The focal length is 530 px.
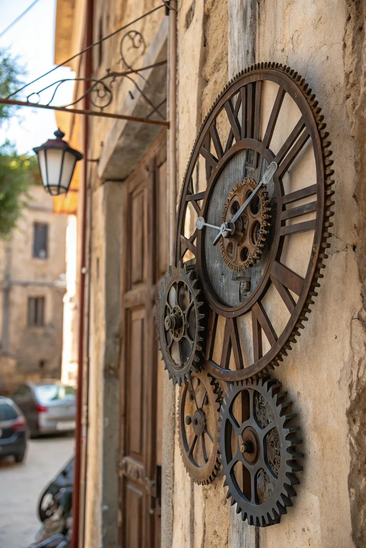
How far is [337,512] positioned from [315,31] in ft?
3.49

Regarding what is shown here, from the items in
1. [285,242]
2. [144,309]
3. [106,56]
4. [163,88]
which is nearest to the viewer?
[285,242]

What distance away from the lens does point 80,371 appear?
15.1 feet

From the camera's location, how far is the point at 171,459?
204 cm

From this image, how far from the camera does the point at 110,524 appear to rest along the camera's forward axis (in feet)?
12.0

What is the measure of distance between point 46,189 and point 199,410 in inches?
91.0

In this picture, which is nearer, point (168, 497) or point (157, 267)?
point (168, 497)

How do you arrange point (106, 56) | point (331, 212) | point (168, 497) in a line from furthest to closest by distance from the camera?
point (106, 56)
point (168, 497)
point (331, 212)

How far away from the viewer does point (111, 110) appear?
380cm

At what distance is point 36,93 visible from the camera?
7.70 ft

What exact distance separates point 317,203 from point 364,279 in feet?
0.58

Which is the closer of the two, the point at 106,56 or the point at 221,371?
the point at 221,371

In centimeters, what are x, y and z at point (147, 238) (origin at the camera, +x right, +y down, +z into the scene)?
(-22, -22, 335)

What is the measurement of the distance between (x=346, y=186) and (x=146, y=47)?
2.22 meters

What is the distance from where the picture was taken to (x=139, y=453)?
11.0 ft

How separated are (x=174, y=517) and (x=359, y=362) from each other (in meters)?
1.25

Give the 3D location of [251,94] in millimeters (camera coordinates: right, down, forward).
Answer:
(183, -477, 1411)

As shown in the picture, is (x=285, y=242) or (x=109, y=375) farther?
(x=109, y=375)

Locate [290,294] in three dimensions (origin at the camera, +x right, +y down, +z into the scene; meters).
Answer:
(0.24, 0.05, 1.19)

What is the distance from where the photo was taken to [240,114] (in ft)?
5.07

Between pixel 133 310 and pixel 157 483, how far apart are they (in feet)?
4.10

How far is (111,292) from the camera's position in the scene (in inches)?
156

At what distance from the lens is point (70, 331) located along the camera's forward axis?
14891 millimetres
